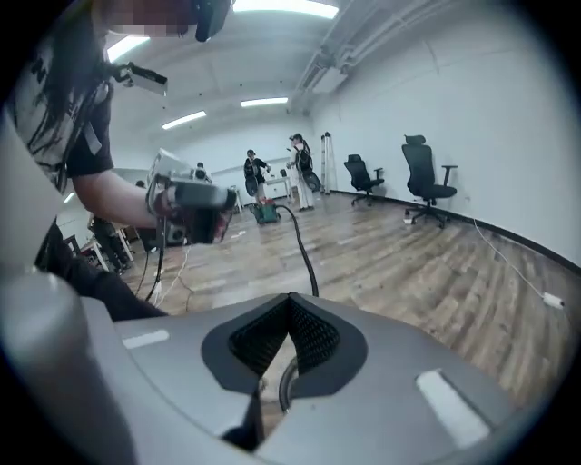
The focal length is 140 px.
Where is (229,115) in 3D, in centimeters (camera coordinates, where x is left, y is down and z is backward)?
(193.3, -347.7, -338.1)

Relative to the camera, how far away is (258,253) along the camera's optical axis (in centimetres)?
154.8

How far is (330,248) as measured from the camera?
54.04 inches

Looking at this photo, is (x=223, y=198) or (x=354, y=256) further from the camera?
(x=354, y=256)

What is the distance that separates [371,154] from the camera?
8.063 ft

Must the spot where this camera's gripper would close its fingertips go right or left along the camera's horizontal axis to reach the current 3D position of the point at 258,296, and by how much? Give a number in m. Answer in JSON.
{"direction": "left", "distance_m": 0.233}

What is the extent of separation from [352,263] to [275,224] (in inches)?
64.06

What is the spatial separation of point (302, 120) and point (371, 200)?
3.666 m

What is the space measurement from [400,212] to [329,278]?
72.28 inches

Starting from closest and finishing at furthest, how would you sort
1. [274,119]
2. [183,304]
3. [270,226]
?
[183,304] → [270,226] → [274,119]

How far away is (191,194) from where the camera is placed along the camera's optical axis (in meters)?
0.147

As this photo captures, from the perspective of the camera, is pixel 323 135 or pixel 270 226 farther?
pixel 323 135

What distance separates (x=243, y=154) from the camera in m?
4.039

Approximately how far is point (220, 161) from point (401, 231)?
4892mm

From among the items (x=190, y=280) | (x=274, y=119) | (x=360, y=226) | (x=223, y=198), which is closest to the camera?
(x=223, y=198)

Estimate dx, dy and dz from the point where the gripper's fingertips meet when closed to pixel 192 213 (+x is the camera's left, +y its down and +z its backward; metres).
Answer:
(0.125, -0.071, -0.055)

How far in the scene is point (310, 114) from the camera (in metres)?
4.031

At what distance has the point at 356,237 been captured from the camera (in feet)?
4.797

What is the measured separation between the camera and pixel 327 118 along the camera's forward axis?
3.326 metres

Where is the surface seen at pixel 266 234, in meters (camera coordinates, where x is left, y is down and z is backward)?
(0.378, 0.113, -2.074)

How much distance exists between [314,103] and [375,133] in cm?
267.4

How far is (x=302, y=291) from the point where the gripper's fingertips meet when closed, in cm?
89.8

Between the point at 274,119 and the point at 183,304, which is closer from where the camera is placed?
the point at 183,304

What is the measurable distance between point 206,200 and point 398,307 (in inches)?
37.77

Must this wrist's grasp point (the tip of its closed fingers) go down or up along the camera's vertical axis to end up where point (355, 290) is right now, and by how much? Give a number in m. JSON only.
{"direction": "down", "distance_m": 0.359}

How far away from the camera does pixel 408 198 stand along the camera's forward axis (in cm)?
199.0

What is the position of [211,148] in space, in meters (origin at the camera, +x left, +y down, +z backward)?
(2.529, -2.516, -3.691)
